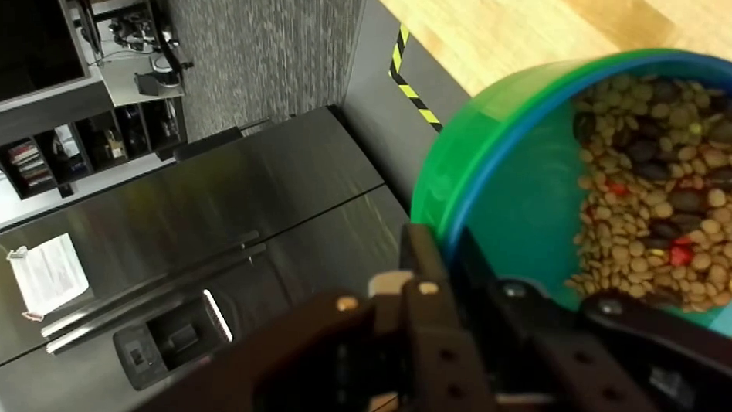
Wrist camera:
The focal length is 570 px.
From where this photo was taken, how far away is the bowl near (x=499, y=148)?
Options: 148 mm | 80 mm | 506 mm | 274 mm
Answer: 148 mm
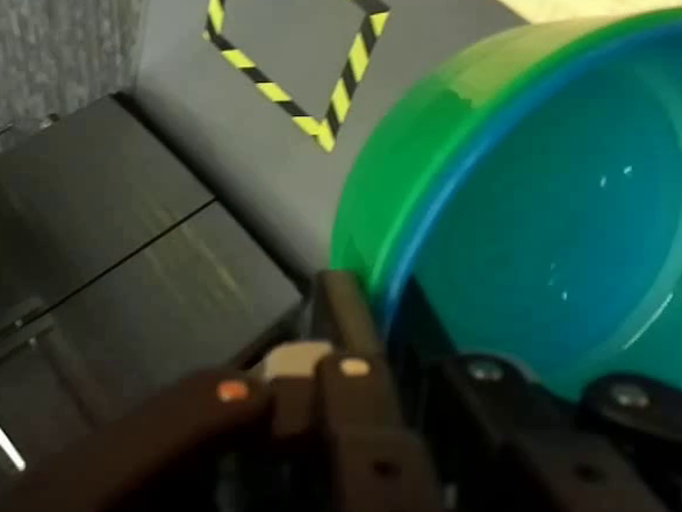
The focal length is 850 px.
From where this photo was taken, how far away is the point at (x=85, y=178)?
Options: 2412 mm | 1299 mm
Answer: 2412 mm
